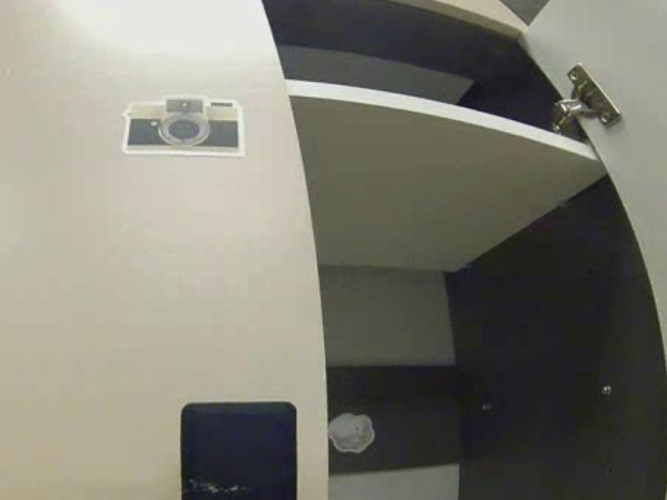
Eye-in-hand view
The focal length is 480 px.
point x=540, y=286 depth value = 0.396 m
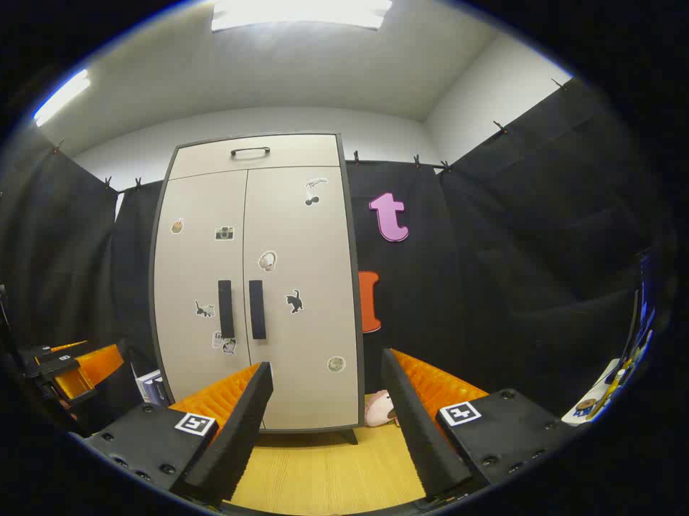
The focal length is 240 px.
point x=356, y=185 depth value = 1.155 m
